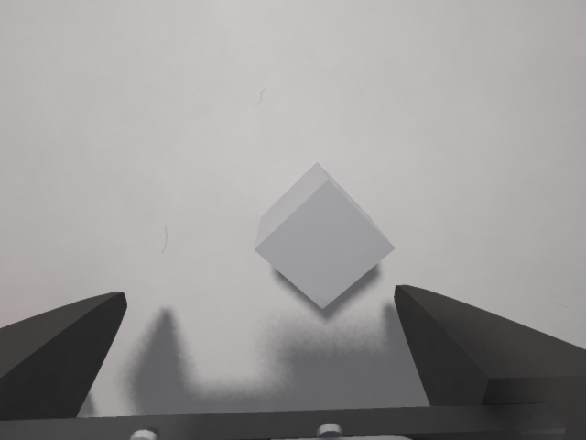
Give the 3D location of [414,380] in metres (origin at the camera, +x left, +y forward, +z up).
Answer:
(-0.066, 0.168, -0.087)

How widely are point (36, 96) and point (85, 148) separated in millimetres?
23

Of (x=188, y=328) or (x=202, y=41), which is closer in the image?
(x=202, y=41)

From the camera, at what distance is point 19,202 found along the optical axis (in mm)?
128

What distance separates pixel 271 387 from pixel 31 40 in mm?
182

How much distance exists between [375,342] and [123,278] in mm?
126

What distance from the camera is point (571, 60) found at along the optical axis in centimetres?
11.6

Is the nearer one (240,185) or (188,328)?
(240,185)

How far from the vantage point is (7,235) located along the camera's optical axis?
0.133 meters

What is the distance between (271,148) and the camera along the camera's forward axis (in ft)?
0.406

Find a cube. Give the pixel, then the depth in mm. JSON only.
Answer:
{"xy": [320, 237], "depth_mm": 101}

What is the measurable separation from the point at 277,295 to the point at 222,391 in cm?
6.7

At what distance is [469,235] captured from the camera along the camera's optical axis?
0.139 meters

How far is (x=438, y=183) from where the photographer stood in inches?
5.15

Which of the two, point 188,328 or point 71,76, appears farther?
point 188,328

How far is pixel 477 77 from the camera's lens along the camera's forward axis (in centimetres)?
11.7

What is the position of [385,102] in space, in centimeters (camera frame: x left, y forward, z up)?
(-3.5, 11.9, 4.5)

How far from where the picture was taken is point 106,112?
11.8 centimetres
